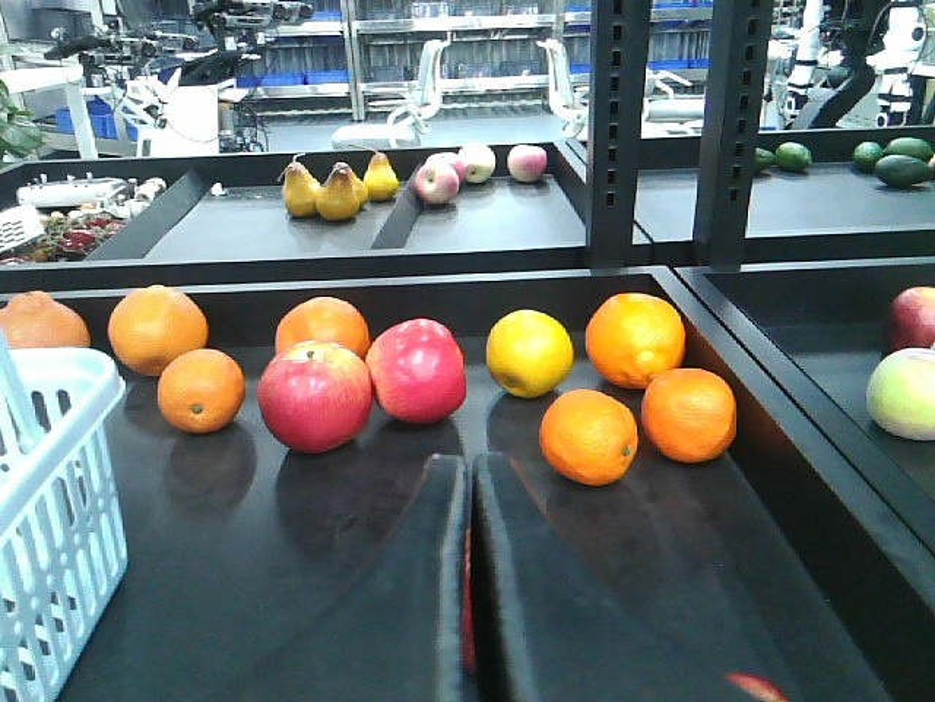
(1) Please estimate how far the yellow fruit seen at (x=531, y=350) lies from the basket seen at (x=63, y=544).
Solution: 40 centimetres.
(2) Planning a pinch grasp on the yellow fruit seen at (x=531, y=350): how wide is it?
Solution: 8 centimetres.
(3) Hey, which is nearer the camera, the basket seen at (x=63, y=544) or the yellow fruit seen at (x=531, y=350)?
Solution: The basket.
